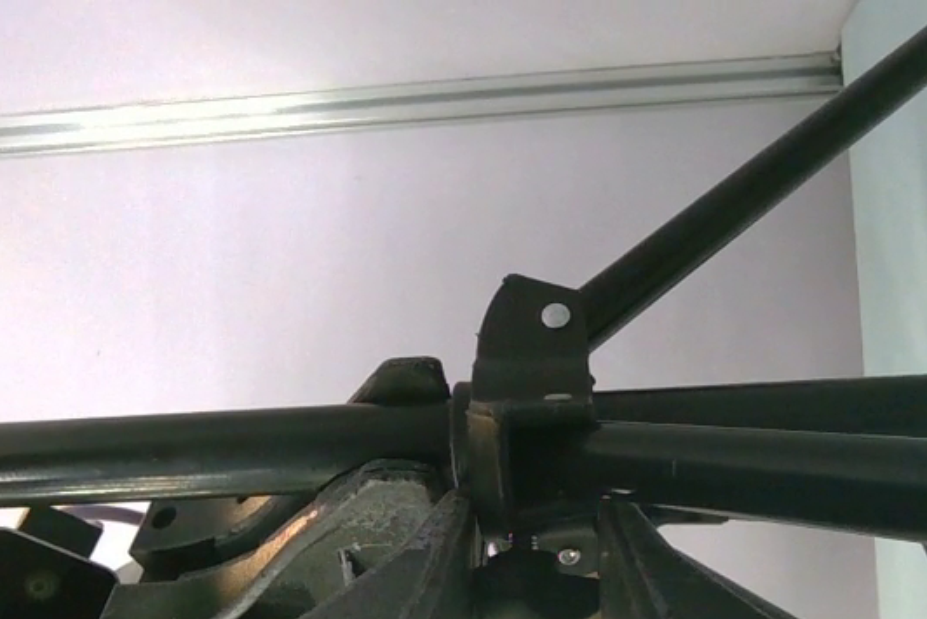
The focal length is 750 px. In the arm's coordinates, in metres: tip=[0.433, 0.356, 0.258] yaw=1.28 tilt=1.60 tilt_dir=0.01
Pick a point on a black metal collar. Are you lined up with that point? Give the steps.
Black metal collar: pixel (520, 401)
Where the gripper would land if lowered vertically: (538, 504)
Offset right in the picture ≈ -0.019 m
Offset up in the picture ≈ -0.014 m (as if seen from straight overhead; perspective puts the point's pixel above the landing spot)
Picture right, in the arm's axes = (cos(yaw), sin(yaw)) = (cos(1.28), sin(1.28)) = (0.287, 0.958)
Picture up, in the arm's axes = (-sin(yaw), cos(yaw)) = (-0.958, 0.287)
Move = offset right × picture right + offset up × picture up = -0.019 × (0.287, 0.958) + (-0.014) × (-0.958, 0.287) = (0.008, -0.022) m
Target = tip + move = (0.433, 0.356) + (0.008, -0.022) = (0.441, 0.334) m
Length of the move = √(0.008² + (-0.022)²) = 0.023 m
Lined up (within 0.02 m)? 0.023 ≥ 0.02, so no
